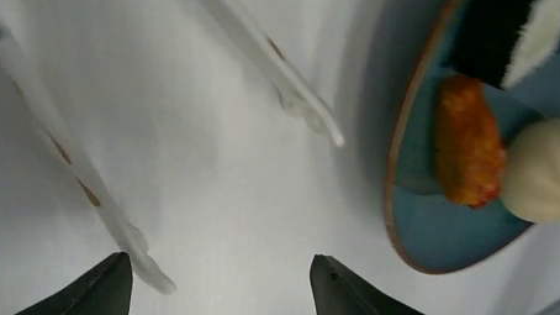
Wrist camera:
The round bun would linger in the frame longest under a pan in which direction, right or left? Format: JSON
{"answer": "right"}

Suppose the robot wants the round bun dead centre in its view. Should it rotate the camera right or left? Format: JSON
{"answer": "right"}

